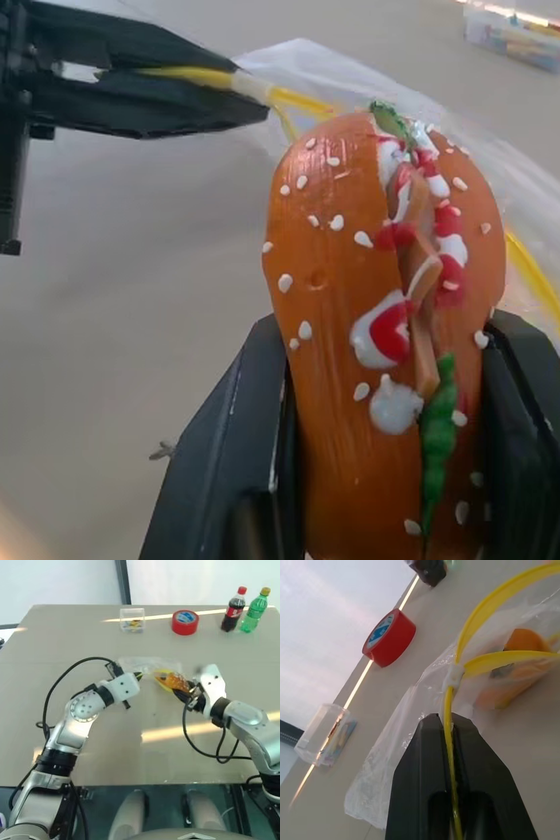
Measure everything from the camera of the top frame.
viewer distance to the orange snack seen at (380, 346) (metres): 0.06
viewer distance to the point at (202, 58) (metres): 0.16
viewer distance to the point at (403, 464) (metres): 0.06
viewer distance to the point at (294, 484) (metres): 0.06
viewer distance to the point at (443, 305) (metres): 0.06
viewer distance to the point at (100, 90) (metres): 0.16
